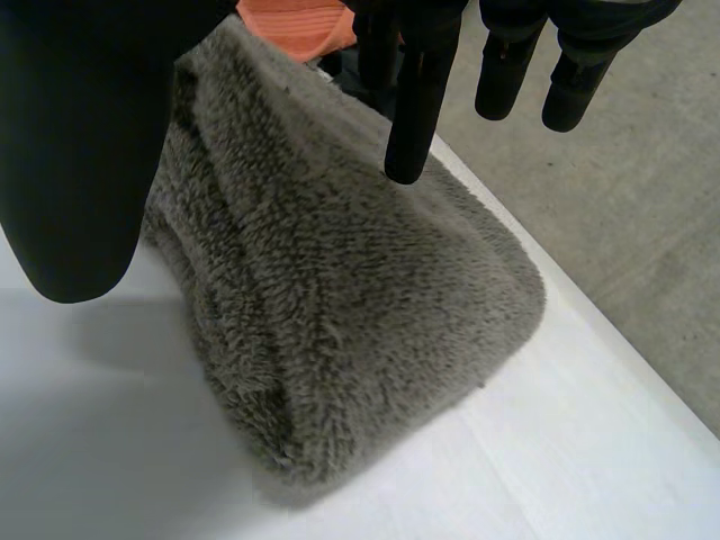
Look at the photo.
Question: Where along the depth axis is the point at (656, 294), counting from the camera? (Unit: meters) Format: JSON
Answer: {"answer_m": 0.609}

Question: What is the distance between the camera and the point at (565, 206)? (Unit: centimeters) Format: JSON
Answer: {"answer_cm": 70.2}

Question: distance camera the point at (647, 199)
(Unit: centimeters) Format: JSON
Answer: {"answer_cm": 62.9}

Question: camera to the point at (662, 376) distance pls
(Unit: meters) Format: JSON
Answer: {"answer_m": 0.593}

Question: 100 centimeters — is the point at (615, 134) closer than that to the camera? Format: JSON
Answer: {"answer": true}

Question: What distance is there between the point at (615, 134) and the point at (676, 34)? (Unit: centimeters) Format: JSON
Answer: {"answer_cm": 15.1}

